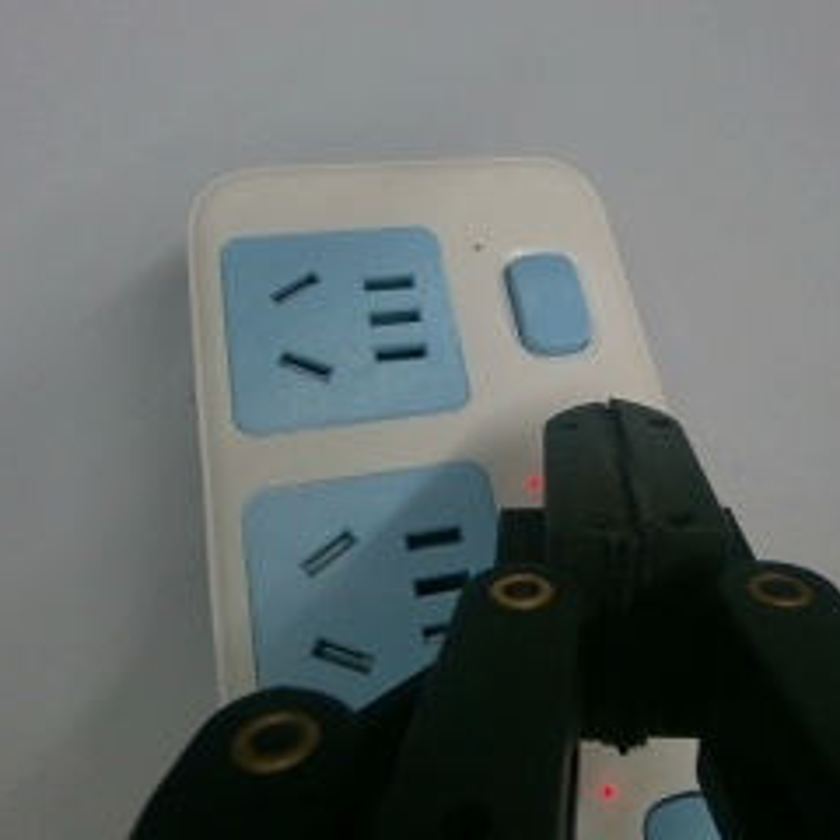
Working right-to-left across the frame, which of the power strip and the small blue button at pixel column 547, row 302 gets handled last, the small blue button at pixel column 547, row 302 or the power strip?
the power strip

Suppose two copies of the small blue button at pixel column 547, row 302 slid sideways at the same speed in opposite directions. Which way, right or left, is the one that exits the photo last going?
left

